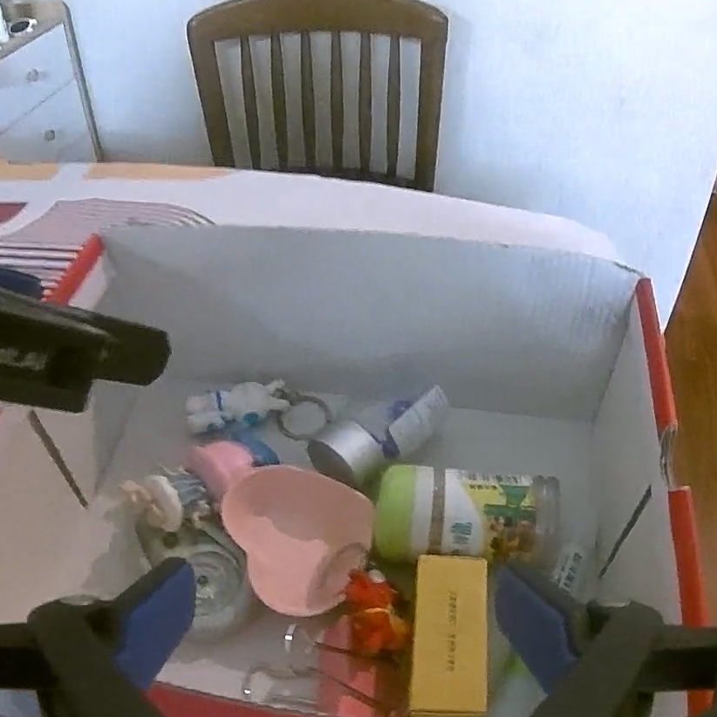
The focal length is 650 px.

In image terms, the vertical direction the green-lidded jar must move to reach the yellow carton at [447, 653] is down.
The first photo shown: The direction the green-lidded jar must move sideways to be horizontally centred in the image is left.
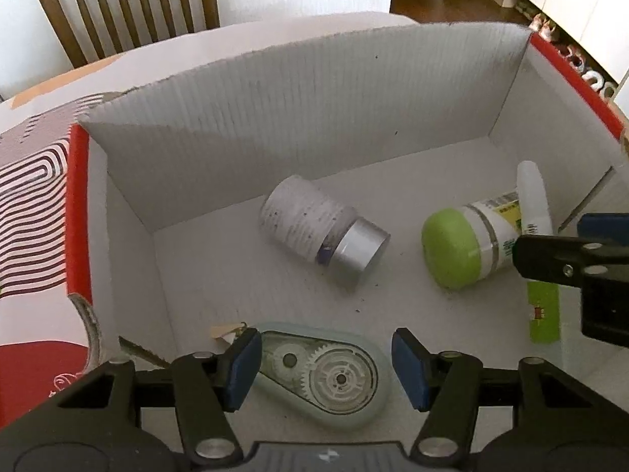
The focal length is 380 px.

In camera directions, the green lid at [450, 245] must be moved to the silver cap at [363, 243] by 4.8cm to the left, 0.1cm up and 0.0cm back.
